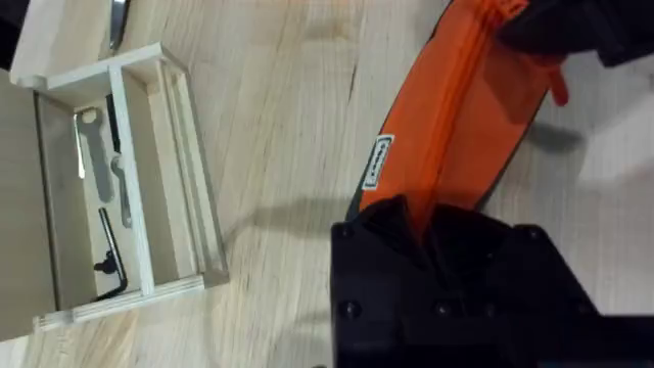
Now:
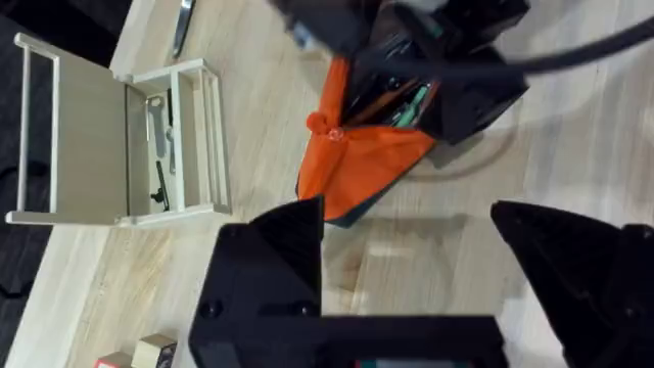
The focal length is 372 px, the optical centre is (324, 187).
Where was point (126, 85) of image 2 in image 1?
[35, 93]
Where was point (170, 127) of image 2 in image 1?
[116, 154]
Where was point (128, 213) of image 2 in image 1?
[57, 305]
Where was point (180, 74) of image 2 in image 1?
[125, 70]
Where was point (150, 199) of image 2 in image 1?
[94, 272]
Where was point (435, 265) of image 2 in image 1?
hidden
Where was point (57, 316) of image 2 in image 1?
out of view
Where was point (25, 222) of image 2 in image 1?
out of view
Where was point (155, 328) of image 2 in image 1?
out of view
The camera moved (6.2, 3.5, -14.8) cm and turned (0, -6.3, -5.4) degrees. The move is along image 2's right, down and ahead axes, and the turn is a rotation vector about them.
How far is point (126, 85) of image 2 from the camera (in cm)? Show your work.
In image 1: (35, 93)
Lens distortion: small
Without the rotation = (35, 93) rotated by (0, 6.3, 5.4) degrees = (105, 77)
Disparity in x = 105 - 126 = -21 px
Pixels from centre = 105 - 324 = -219 px
Depth = (focal length * move right - pixels from centre * move ahead) / disparity = (372 * 6.2 - (-219) * (-14.8)) / (-21) = (2306.4 - 3241.2) / (-21) = -934.8 / (-21) = 44.5 cm
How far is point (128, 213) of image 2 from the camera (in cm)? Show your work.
In image 1: (57, 305)
Lens distortion: small
Without the rotation = (57, 305) rotated by (0, 6.3, 5.4) degrees = (106, 275)
Disparity in y = 275 - 213 = 62 px
Pixels from centre = 275 - 187 = 88 px
Depth = (focal length * move down - pixels from centre * move ahead) / disparity = (372 * 3.5 - 88 * (-14.8)) / 62 = (1302 - (-1302.4)) / 62 = 2604.4 / 62 = 42.0 cm
